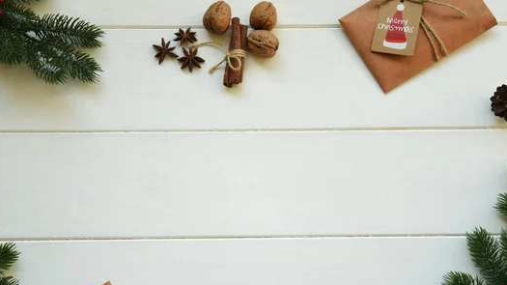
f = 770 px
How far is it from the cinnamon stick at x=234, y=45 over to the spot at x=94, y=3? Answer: about 7.1 inches
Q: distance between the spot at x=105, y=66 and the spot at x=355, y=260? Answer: about 15.1 inches
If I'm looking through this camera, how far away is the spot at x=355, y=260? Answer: about 36.2 inches
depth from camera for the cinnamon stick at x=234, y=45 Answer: about 36.8 inches
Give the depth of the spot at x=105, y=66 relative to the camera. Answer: about 37.2 inches
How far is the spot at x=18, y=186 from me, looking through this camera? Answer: about 36.4 inches
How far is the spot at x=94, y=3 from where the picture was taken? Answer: about 37.4 inches
